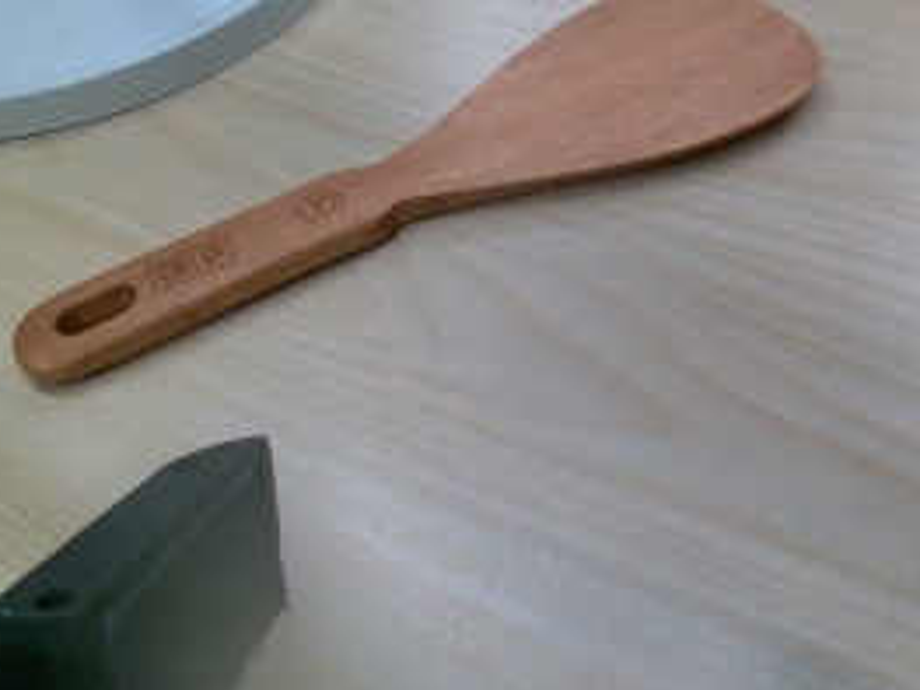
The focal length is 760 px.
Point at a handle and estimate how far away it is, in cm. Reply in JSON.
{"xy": [131, 306], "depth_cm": 18.1}
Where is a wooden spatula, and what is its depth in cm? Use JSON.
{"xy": [655, 78], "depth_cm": 20.7}
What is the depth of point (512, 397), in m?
0.161
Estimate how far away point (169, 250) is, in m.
0.183
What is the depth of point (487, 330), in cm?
17.2
